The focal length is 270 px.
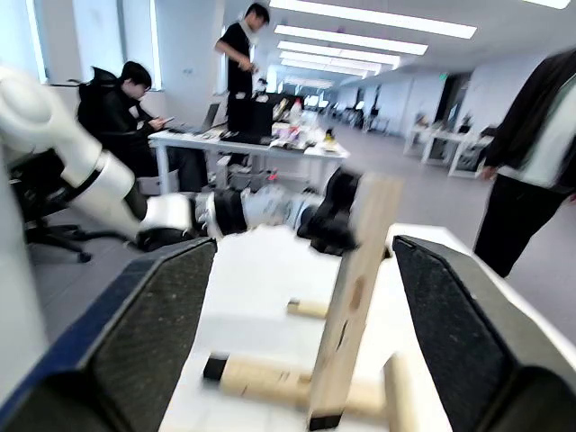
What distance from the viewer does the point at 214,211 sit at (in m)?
0.354

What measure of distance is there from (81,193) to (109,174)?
33 mm

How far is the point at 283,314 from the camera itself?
18.48 inches

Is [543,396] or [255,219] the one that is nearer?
[543,396]

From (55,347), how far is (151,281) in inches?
0.78

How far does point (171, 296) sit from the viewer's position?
70mm

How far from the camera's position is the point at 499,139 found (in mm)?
1119

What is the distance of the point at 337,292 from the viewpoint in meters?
0.270

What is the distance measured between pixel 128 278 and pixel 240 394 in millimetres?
322

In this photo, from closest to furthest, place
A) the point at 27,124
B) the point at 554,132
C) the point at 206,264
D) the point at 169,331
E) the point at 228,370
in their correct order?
the point at 169,331, the point at 206,264, the point at 27,124, the point at 228,370, the point at 554,132

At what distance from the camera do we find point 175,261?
0.238ft

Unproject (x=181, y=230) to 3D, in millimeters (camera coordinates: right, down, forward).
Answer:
(-138, 2, 330)

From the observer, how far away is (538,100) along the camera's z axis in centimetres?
99.7

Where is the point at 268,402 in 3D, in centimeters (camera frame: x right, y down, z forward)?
(-3.2, 20.5, 32.4)

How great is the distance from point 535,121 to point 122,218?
134.8 centimetres

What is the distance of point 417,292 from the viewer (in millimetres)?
83

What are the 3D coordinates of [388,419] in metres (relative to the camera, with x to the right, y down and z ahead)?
(0.104, 0.214, 0.306)

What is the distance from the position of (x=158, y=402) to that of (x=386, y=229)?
223mm

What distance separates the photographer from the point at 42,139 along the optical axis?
0.251m

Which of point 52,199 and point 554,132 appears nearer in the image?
point 52,199

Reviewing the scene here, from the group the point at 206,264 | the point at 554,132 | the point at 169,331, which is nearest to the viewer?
the point at 169,331

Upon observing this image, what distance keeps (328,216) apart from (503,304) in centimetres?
22.9

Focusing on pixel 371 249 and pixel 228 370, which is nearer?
pixel 371 249
